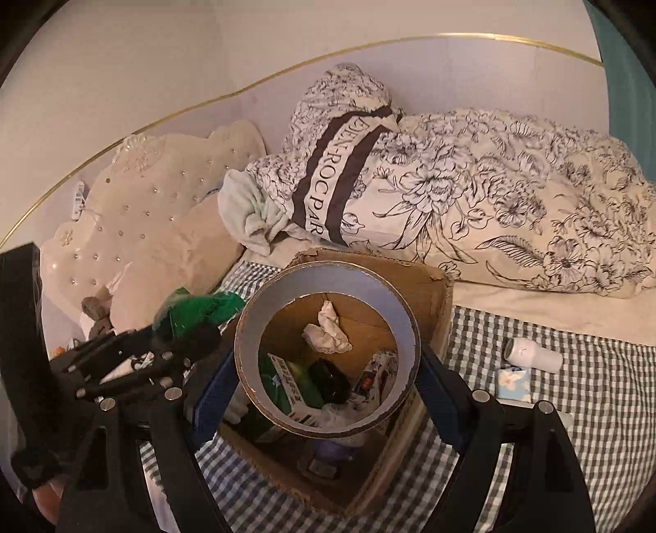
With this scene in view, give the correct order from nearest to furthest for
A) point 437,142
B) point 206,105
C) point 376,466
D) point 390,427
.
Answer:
point 376,466 < point 390,427 < point 437,142 < point 206,105

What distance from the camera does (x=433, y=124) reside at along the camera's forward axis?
0.556m

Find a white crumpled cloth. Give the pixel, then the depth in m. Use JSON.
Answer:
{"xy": [326, 332], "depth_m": 0.391}

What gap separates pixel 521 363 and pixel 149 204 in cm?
147.7

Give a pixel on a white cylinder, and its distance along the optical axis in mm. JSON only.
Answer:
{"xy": [533, 355], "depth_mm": 254}

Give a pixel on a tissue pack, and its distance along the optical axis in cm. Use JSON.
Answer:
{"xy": [513, 383], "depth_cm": 25.3}

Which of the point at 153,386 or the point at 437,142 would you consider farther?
the point at 437,142

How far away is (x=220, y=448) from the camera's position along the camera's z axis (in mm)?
299

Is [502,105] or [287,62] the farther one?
[287,62]

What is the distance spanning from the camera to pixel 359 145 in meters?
0.477

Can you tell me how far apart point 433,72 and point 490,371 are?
3.572 ft

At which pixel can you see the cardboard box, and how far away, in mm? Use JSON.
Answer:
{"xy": [431, 295], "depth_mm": 303}

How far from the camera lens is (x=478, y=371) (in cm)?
30.3

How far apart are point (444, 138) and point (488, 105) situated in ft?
1.944

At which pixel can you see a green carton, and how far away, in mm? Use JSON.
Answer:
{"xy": [283, 381], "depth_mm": 270}

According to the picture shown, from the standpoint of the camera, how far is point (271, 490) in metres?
0.240

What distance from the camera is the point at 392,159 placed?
1.471 feet

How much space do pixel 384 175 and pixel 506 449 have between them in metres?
0.493

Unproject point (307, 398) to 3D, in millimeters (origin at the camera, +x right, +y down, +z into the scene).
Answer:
(-24, 147, 277)

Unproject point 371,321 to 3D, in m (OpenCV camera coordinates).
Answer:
(0.072, 0.076, 0.412)

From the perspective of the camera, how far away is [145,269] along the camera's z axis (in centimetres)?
56.6

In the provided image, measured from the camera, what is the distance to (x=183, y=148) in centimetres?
110.2
